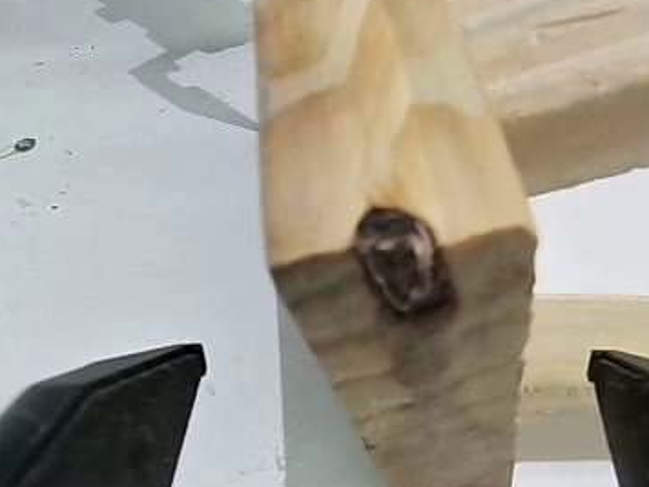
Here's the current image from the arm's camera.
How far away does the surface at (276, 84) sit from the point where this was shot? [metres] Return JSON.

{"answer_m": 0.08}

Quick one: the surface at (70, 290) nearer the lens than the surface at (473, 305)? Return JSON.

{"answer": false}

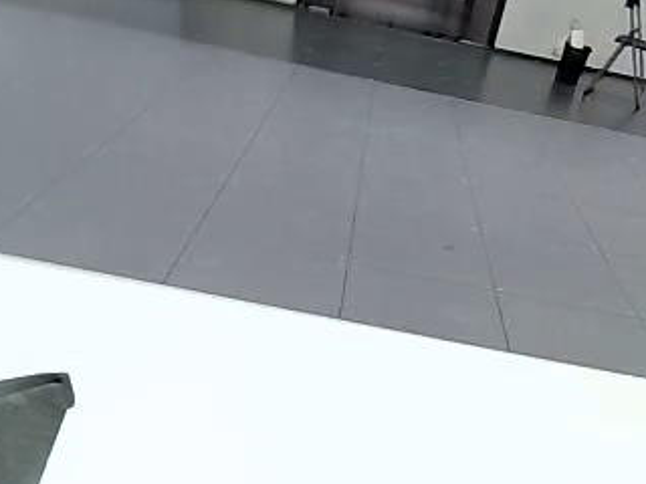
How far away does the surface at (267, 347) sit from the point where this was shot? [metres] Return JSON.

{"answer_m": 0.35}

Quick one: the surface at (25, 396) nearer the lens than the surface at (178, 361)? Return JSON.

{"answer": true}

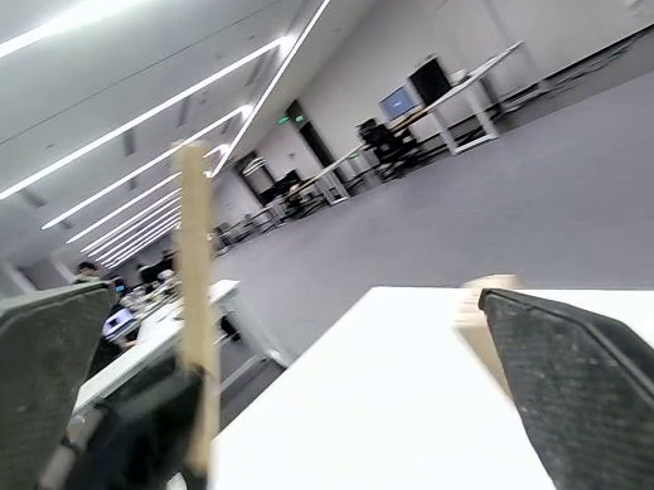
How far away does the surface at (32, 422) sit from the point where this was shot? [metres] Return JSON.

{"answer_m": 0.06}

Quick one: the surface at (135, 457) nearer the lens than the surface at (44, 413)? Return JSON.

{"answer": false}

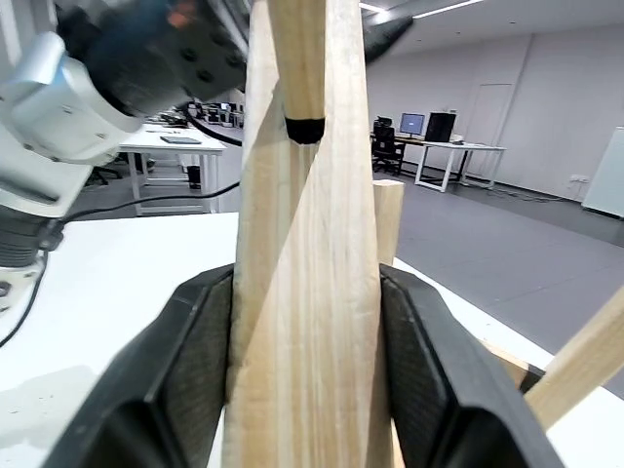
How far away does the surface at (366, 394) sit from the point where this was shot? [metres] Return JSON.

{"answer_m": 0.07}

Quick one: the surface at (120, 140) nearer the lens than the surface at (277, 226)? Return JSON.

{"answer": false}

